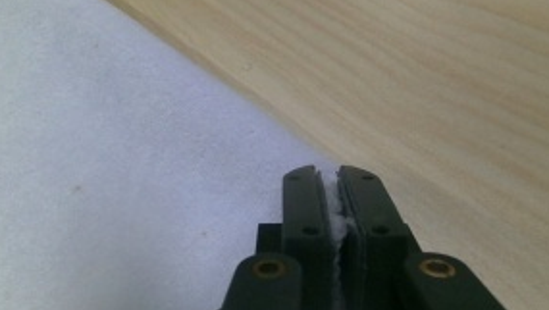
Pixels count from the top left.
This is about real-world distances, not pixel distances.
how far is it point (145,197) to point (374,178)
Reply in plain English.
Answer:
Just about 0.071 m.
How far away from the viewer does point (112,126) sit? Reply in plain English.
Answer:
Estimated at 0.150 m.
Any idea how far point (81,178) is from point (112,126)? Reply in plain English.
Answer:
That's roughly 0.022 m.
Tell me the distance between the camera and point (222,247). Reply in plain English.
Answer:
Looks like 0.110 m.
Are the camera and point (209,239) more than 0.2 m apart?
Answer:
No
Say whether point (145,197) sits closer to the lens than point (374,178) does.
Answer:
No
